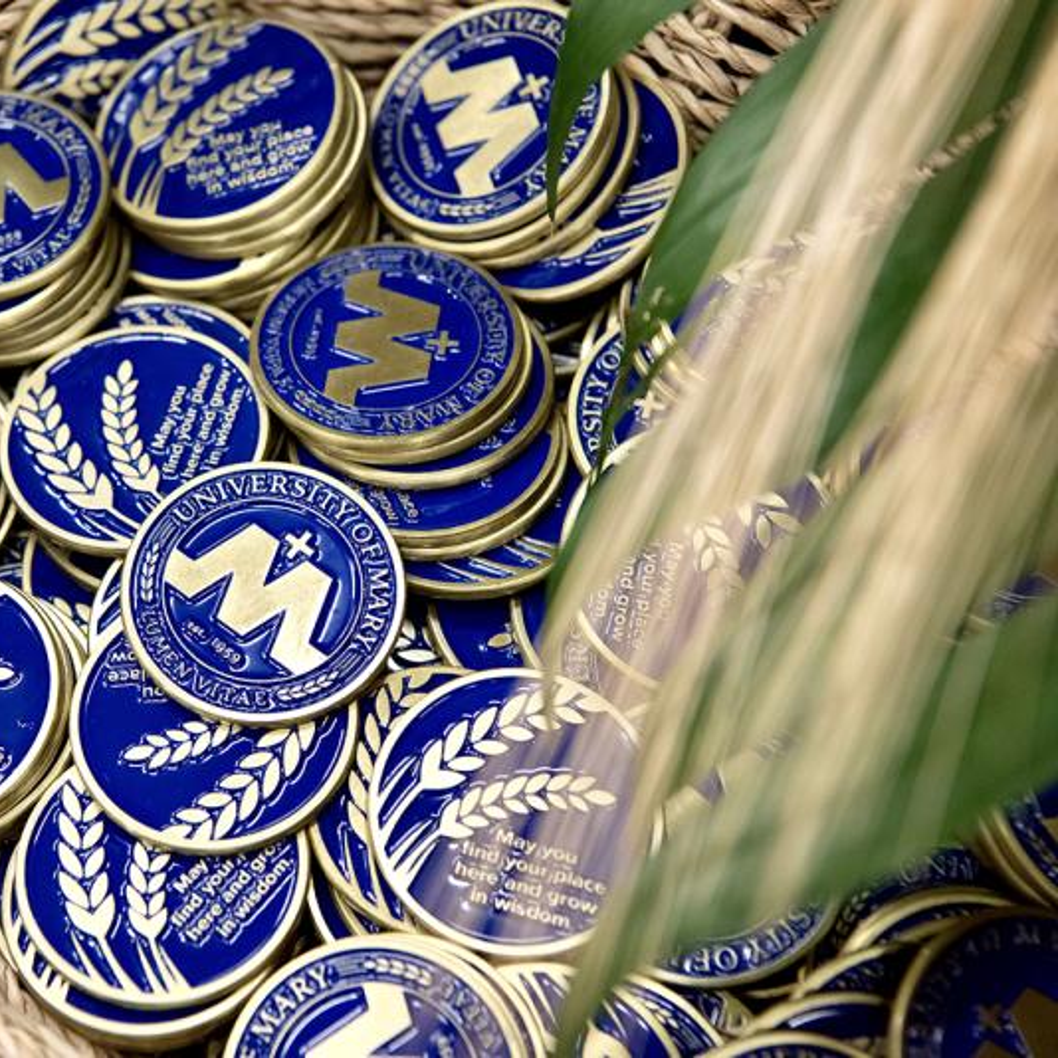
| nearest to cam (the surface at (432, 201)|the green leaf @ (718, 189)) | the green leaf @ (718, 189) |
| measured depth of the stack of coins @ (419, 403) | 36.4 cm |
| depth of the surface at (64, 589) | 38.5 cm |
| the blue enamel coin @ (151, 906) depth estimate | 34.6 cm |
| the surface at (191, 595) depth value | 35.9 cm |
